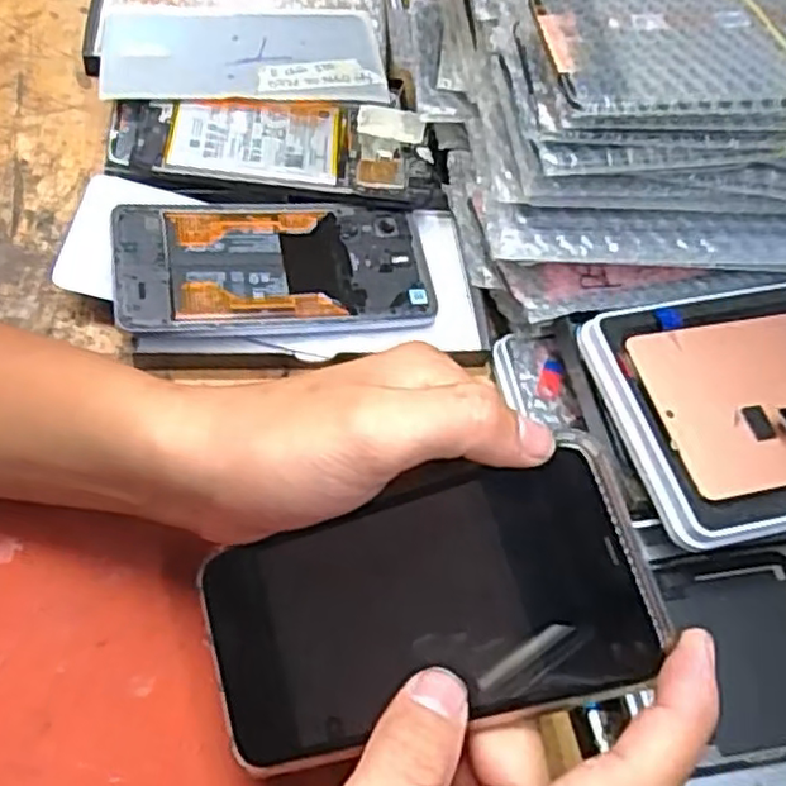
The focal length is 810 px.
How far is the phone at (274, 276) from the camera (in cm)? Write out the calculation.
Edge pixels: (113, 268), (426, 270)
Physical span across the line of sight ~ 16.1 cm
Span in pixels = sqrt((426 - 113)**2 + (270 - 268)**2) = 313 px
Depth = focal length * physical span / span in pixels = 810 * 16.1 / 313 = 41.7 cm
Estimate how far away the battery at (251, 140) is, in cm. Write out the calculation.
Edge pixels: (166, 138), (340, 148)
Physical span across the line of sight ~ 9.8 cm
Span in pixels = sqrt((340 - 166)**2 + (148 - 138)**2) = 174 px
Depth = focal length * physical span / span in pixels = 810 * 9.8 / 174 = 45.6 cm
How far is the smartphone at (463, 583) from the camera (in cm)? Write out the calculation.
Edge pixels: (213, 657), (645, 556)
Physical span across the line of sight ~ 14.7 cm
Span in pixels = sqrt((645 - 213)**2 + (657 - 556)**2) = 444 px
Depth = focal length * physical span / span in pixels = 810 * 14.7 / 444 = 26.8 cm
